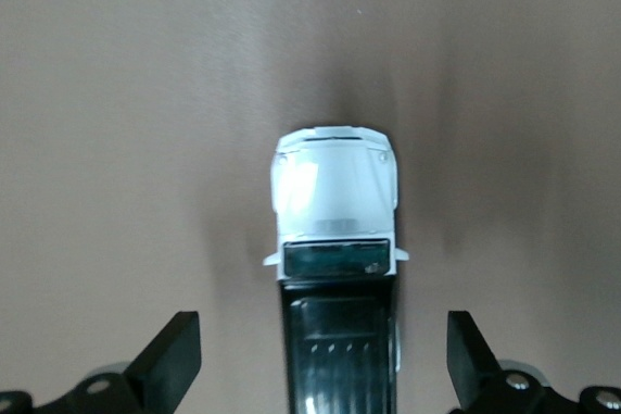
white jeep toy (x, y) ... 333,221
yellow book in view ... False.
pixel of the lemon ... Not in this picture.
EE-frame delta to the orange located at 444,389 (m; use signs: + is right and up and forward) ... Not in the image.
